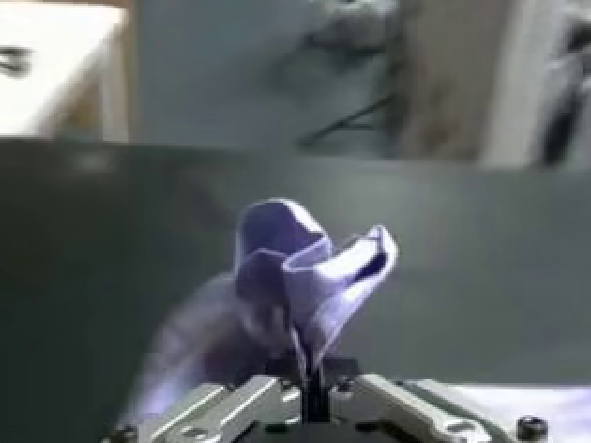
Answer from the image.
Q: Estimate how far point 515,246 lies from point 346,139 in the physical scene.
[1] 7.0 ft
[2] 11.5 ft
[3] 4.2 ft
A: [1] 7.0 ft
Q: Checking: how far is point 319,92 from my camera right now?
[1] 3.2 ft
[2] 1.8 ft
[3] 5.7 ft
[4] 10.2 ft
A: [4] 10.2 ft
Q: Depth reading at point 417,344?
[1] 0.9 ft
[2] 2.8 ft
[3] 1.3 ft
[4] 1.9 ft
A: [3] 1.3 ft
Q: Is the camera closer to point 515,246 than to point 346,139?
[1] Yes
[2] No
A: [1] Yes
